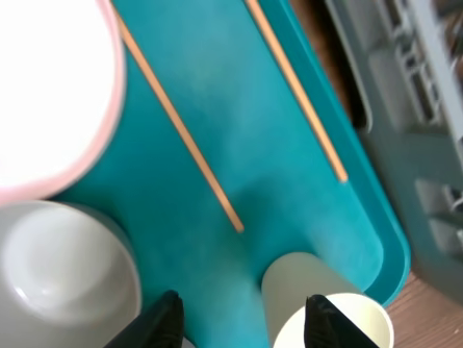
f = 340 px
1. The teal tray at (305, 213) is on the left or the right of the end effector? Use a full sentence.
With respect to the fingers, the teal tray at (305, 213) is located on the right.
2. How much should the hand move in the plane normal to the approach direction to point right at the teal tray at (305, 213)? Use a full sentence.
The sideways and vertical offset from the gripper's axis to the teal tray at (305, 213) is 4.8 cm right and 6.5 cm down.
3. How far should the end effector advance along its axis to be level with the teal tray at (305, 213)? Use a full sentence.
The teal tray at (305, 213) lies ahead of the gripper tips, along the gripper axis, by 16.4 cm.
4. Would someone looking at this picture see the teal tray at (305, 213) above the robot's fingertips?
Yes.
